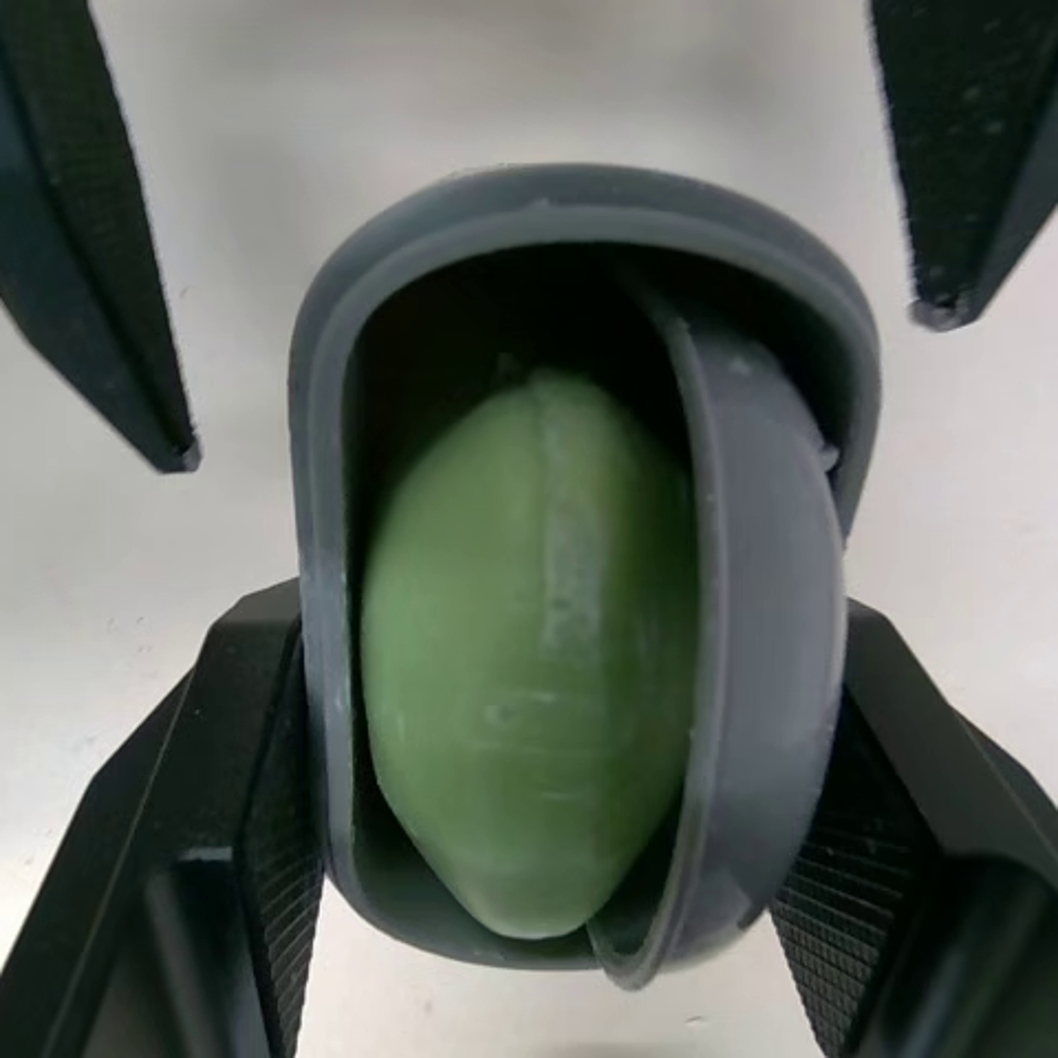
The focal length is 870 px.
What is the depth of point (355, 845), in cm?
6.9
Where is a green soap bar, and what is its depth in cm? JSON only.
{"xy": [532, 563], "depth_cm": 5.5}
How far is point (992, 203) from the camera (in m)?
0.074
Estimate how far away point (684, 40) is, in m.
0.124
